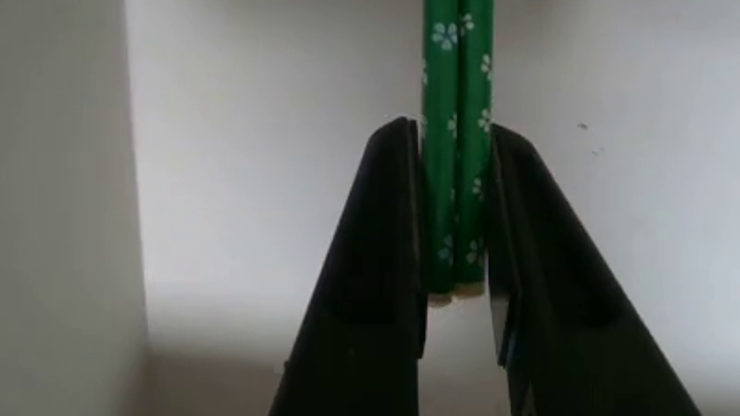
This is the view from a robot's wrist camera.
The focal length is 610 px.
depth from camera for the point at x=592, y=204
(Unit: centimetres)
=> 17.4 centimetres
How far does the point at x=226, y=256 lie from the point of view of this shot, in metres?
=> 0.204 metres
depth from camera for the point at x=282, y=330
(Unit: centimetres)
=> 21.8 centimetres
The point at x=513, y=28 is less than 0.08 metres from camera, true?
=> Nope
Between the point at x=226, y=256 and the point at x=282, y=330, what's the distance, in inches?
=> 1.4 inches
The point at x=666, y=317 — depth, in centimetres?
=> 19.0 centimetres
